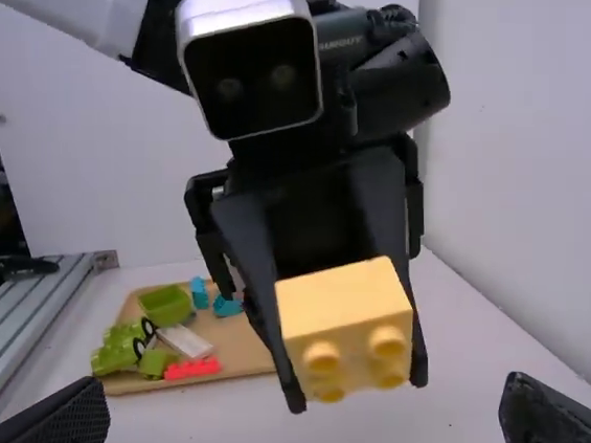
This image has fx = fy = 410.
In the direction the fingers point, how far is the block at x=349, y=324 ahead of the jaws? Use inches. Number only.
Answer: 0.5
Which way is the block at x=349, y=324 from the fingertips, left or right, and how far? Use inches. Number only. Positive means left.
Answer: -0.5
